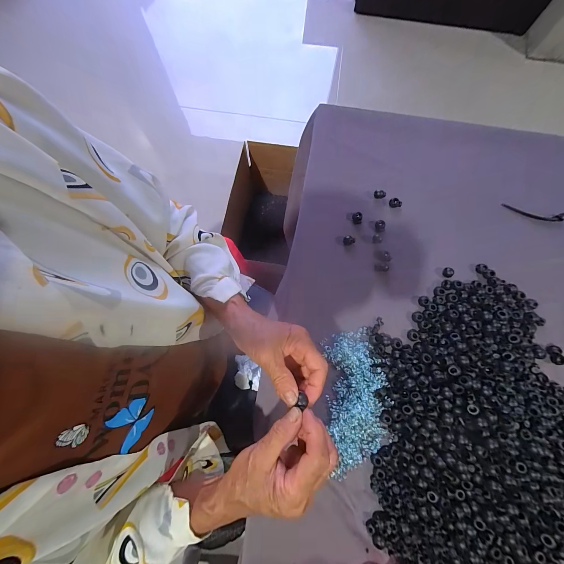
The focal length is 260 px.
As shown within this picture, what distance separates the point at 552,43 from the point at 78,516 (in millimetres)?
2194

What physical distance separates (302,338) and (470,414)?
24.5 centimetres

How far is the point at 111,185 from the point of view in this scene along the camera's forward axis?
0.23m

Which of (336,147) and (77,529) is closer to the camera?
(77,529)

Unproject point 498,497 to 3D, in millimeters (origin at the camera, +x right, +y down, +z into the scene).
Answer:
(265, 264, 313)

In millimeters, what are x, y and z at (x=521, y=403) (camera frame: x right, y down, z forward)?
(303, 154, 323)

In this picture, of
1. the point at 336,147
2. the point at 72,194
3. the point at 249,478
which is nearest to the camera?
the point at 72,194

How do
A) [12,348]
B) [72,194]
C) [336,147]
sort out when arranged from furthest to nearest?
[336,147], [72,194], [12,348]

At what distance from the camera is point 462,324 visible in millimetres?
369

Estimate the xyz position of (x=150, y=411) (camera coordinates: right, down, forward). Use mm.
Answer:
(-134, 132, 261)

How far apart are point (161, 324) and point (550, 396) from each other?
1.624 ft

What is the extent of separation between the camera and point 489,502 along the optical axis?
0.32 meters

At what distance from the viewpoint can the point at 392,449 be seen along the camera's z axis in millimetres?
348

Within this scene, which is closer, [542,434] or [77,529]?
[77,529]

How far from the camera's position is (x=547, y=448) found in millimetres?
323

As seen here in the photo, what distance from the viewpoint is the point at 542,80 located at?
51.99 inches

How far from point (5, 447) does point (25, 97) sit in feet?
0.75

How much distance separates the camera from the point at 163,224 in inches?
11.84

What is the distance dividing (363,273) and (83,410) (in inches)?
14.66

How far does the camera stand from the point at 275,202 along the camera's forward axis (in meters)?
0.92

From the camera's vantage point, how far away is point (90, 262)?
0.20 m

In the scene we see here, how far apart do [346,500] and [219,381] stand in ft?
0.79

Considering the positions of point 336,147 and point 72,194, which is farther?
point 336,147
